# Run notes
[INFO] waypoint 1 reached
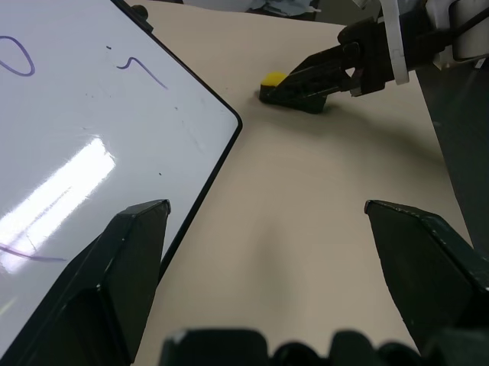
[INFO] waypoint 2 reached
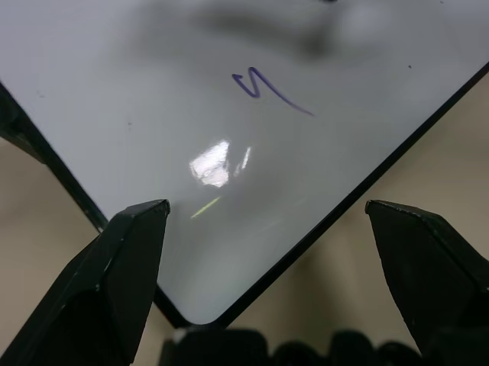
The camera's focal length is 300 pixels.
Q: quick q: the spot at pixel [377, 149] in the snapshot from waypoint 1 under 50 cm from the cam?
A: Yes
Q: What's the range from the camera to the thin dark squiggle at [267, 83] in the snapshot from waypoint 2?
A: Depth: 13.6 cm.
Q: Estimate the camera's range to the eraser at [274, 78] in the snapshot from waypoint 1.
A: Roughly 30.9 cm.
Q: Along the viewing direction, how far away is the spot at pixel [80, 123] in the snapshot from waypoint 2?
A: 11.2 cm, roughly.
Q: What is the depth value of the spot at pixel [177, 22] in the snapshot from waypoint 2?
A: 13.3 cm from the camera.
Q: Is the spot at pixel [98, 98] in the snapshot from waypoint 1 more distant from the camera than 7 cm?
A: Yes
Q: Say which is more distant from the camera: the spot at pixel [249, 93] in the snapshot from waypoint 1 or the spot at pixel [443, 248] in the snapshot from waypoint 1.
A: The spot at pixel [249, 93] in the snapshot from waypoint 1 is the farther one.
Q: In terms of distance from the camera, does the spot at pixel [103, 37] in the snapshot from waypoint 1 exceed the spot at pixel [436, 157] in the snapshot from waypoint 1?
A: No
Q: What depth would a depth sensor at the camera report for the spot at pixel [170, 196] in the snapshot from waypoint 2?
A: Close to 11.2 cm.
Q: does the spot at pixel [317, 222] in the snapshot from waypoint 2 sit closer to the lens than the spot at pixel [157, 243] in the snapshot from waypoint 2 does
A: No
